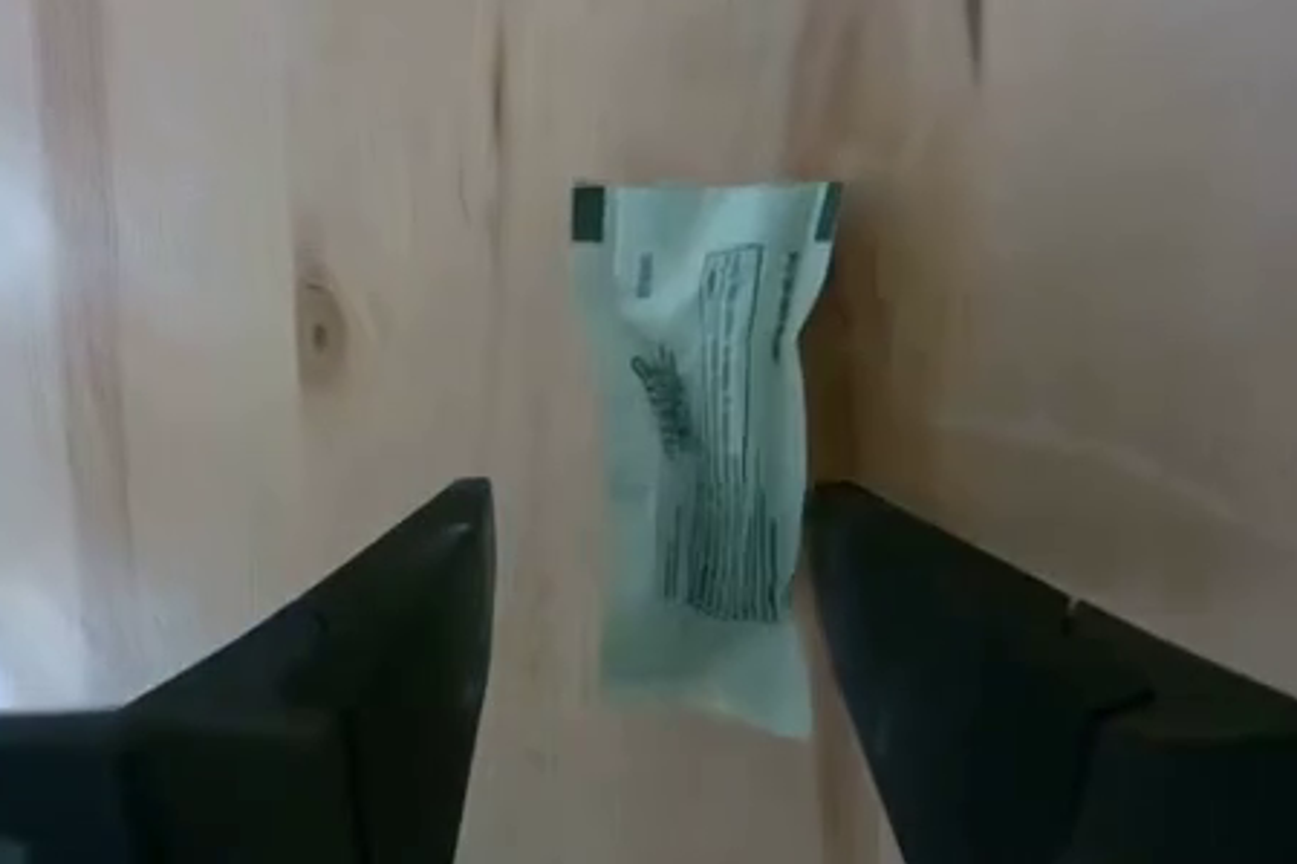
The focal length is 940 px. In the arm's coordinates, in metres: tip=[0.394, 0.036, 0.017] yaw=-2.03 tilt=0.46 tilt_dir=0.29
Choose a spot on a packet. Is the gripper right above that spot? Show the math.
Packet: at (694, 258)
Going straight down, the gripper lands at: (657, 522)
Error right in the image ≈ 0.004 m
Error up in the image ≈ 0.030 m
Image right, in the arm's axes = (cos(yaw), sin(yaw)) = (cos(-2.03), sin(-2.03)) = (-0.443, -0.896)
Image up, in the arm's axes = (-sin(yaw), cos(yaw)) = (0.896, -0.443)
Move = error right × image right + error up × image up = 0.004 × (-0.443, -0.896) + 0.030 × (0.896, -0.443) = (0.025, -0.017) m
Target = tip + move = (0.394, 0.036) + (0.025, -0.017) = (0.419, 0.019) m
Length of the move = √(0.025² + (-0.017)²) = 0.030 m
Lined up (within 0.02 m)? 0.030 ≥ 0.02, so no
